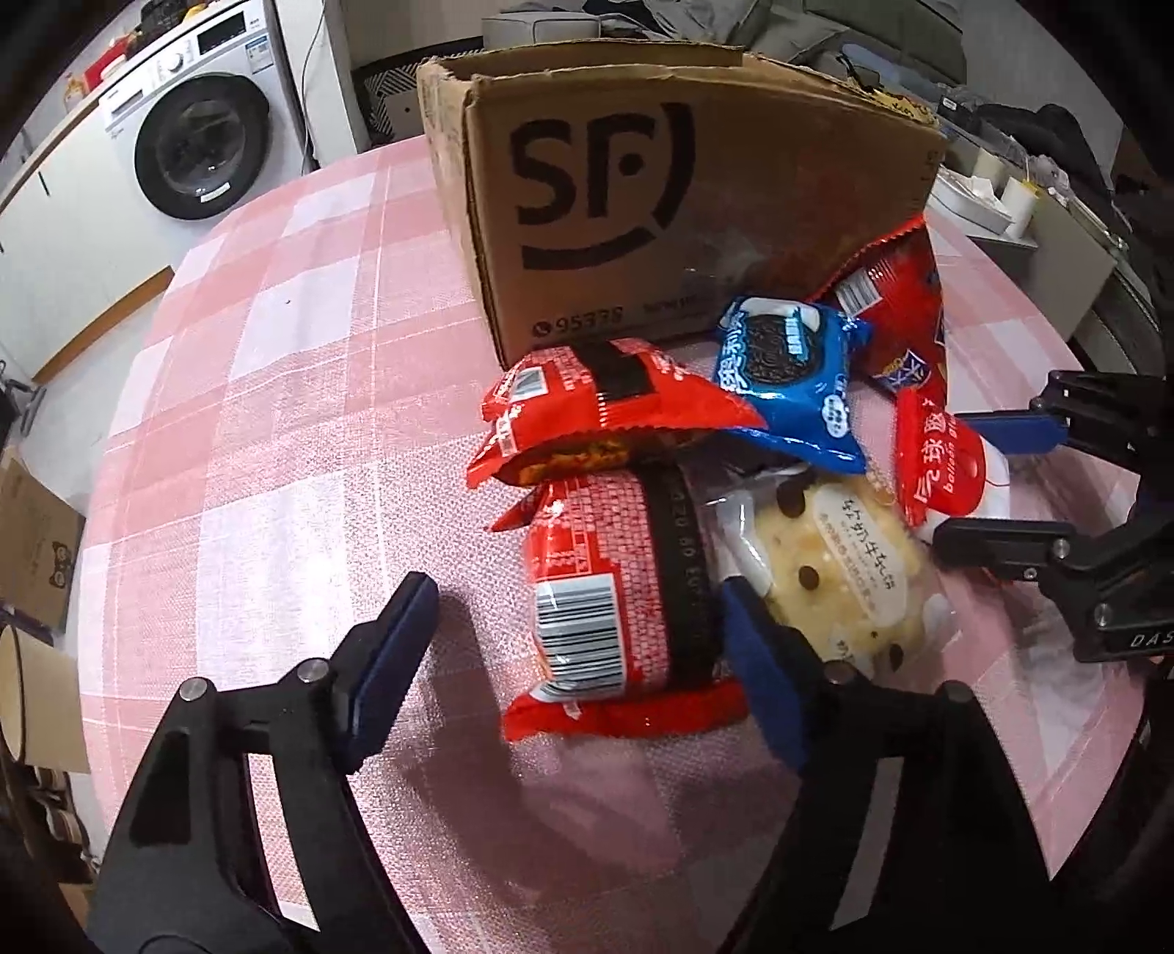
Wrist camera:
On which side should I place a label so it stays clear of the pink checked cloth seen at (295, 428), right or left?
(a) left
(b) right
b

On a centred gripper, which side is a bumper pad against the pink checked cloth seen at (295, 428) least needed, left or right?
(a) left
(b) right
b

